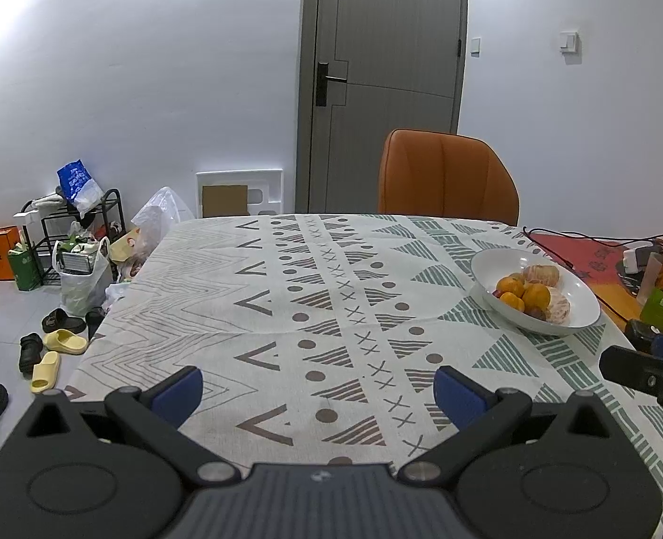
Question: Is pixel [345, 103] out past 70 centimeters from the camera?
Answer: Yes.

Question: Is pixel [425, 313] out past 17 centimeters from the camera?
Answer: Yes.

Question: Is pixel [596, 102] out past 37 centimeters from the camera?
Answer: Yes.

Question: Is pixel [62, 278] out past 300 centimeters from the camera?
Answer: No.

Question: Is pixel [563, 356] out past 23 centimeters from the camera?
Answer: Yes.

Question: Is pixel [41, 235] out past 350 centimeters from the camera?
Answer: No.

